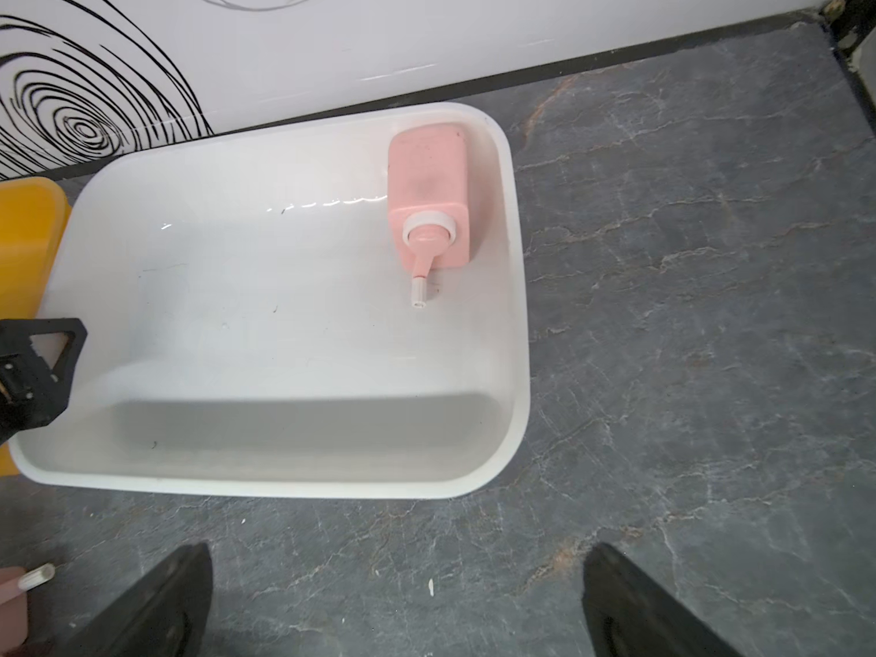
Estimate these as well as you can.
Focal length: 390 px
The fingertips will meet the pink sharpener after a gripper-frame move of 0.7 inches to the right, 2.1 inches up and 7.5 inches forward.
